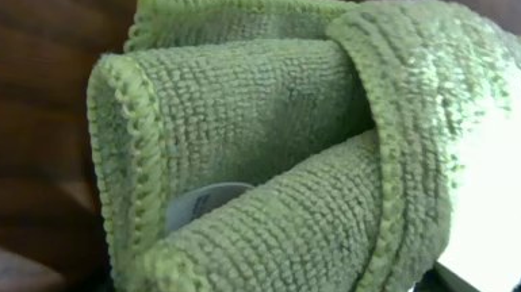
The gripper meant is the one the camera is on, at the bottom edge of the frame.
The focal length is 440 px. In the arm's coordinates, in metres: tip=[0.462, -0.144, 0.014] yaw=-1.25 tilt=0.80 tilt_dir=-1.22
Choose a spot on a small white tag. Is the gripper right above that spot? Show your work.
Small white tag: pixel (200, 200)
Going straight down, the gripper lands at: (264, 283)
Offset right in the image ≈ -0.014 m
Offset up in the image ≈ 0.027 m
Image right, in the arm's axes = (cos(yaw), sin(yaw)) = (cos(-1.25), sin(-1.25)) = (0.315, -0.949)
Image up, in the arm's axes = (-sin(yaw), cos(yaw)) = (0.949, 0.315)
Move = offset right × image right + offset up × image up = -0.014 × (0.315, -0.949) + 0.027 × (0.949, 0.315) = (0.021, 0.022) m
New position = tip + move = (0.462, -0.144) + (0.021, 0.022) = (0.483, -0.122) m
Distance to move = √(0.021² + 0.022²) = 0.030 m
Lined up (within 0.02 m)? 0.030 ≥ 0.02, so no
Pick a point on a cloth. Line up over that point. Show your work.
Cloth: pixel (344, 104)
Going straight down, the gripper lands at: (264, 283)
Offset right in the image ≈ 0.018 m
Offset up in the image ≈ 0.037 m
Image right, in the arm's axes = (cos(yaw), sin(yaw)) = (cos(-1.25), sin(-1.25)) = (0.315, -0.949)
Image up, in the arm's axes = (-sin(yaw), cos(yaw)) = (0.949, 0.315)
Move = offset right × image right + offset up × image up = 0.018 × (0.315, -0.949) + 0.037 × (0.949, 0.315) = (0.041, -0.005) m
New position = tip + move = (0.462, -0.144) + (0.041, -0.005) = (0.503, -0.149) m
Distance to move = √(0.041² + (-0.005)²) = 0.041 m
Lined up to begin with (within 0.02 m)? 0.041 ≥ 0.02, so no
